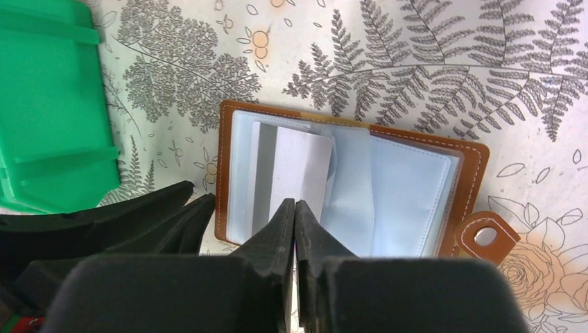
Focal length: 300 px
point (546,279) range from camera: 0.154 metres
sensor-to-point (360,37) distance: 0.162 metres
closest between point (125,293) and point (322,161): Point (125,293)
